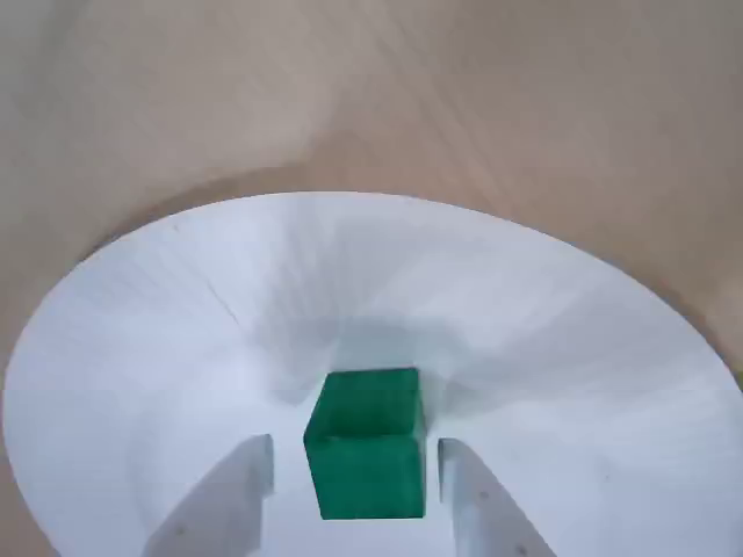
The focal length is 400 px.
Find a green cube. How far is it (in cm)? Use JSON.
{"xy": [366, 456], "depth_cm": 7.3}
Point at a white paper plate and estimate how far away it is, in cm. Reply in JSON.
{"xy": [347, 280], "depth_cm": 8.1}
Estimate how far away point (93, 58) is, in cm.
7.3
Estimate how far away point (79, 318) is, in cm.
9.1
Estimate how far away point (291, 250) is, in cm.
7.7
